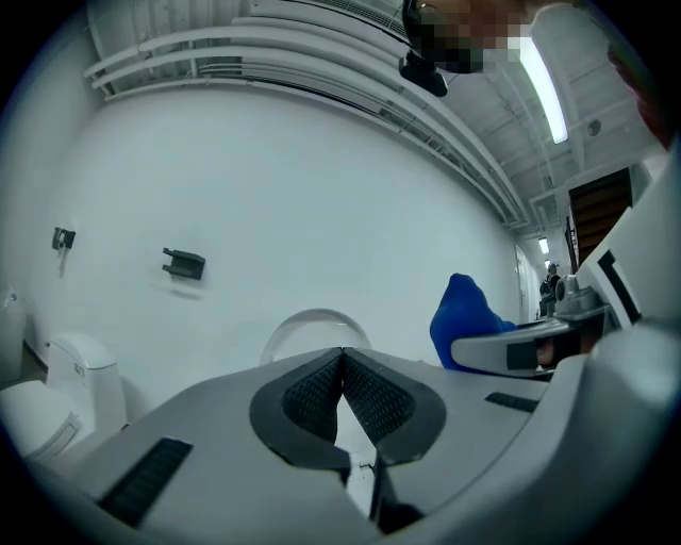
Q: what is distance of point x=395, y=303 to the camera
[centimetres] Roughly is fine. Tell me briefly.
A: From where the picture was taken, point x=395, y=303 is about 99 centimetres away.
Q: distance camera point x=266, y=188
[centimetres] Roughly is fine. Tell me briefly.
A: The distance from the camera to point x=266, y=188 is 81 centimetres.
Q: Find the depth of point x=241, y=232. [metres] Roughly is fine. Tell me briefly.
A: Point x=241, y=232 sits 0.73 metres from the camera.
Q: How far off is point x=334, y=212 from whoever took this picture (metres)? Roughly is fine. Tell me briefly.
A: From where the picture was taken, point x=334, y=212 is about 0.94 metres away.
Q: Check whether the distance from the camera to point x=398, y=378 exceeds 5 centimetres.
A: Yes.
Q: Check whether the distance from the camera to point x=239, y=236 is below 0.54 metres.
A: No.
